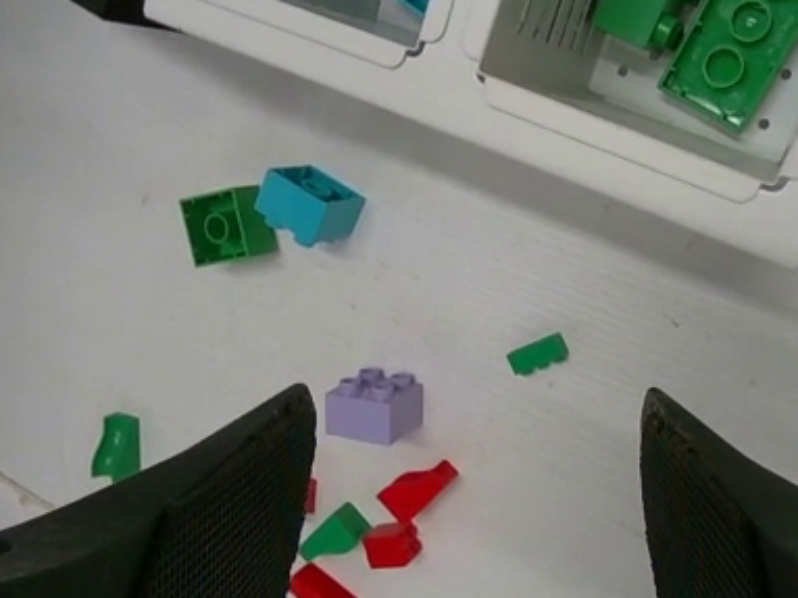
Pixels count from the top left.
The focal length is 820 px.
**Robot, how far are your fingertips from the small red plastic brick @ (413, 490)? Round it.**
23 centimeters

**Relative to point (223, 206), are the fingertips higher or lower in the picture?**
lower

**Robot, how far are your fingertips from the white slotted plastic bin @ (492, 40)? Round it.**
9 centimeters

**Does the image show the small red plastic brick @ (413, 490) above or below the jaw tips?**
below

